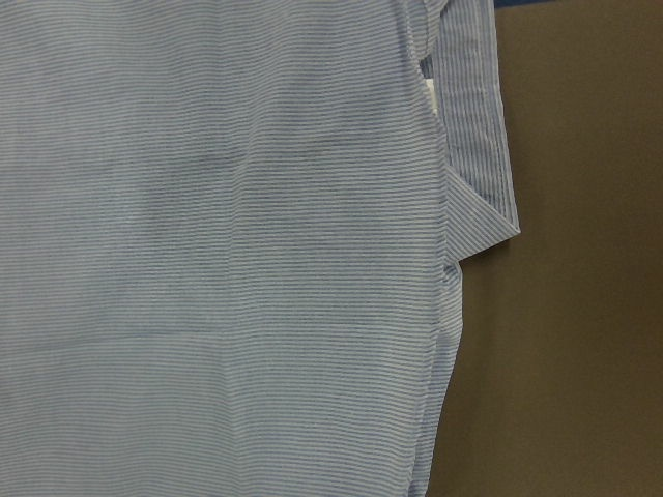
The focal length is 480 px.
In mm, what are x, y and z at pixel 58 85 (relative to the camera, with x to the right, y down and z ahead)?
(-185, -109, 322)

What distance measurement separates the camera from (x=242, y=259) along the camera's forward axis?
0.302m

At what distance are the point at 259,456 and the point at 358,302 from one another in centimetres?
11.2

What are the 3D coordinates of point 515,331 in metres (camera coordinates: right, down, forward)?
(0.107, 0.050, 0.281)

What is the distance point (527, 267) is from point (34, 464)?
344 millimetres

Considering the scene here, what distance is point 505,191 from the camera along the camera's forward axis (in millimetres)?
273

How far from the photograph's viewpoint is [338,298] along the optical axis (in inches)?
11.37

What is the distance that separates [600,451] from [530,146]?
18.0cm

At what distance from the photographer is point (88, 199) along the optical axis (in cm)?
32.0

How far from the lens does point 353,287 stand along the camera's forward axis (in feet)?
0.943

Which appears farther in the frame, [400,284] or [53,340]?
[53,340]

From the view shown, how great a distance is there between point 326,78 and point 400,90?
4.5 centimetres

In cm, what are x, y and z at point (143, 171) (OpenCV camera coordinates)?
(-12.3, -4.9, 31.2)

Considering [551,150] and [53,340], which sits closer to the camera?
[551,150]

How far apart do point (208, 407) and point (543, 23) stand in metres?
0.300

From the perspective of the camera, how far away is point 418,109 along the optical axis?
0.880ft

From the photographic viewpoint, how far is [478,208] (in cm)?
27.6

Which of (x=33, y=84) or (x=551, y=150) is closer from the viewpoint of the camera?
(x=551, y=150)

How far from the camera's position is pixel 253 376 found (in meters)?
0.293

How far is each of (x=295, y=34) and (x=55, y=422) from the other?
295 millimetres

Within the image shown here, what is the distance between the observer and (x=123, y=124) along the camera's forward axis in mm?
313
